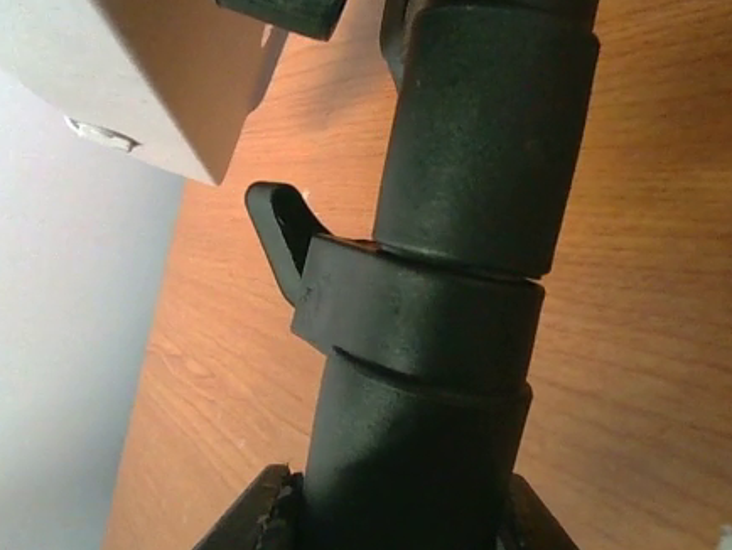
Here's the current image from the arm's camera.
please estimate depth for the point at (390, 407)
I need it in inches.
2.6 in.
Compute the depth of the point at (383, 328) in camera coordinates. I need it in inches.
2.7 in.
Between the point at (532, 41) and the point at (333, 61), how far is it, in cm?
22.1 cm.
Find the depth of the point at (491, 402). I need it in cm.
6.8 cm.
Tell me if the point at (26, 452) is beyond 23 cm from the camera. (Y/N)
Y.
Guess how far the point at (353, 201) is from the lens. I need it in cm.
23.1 cm.
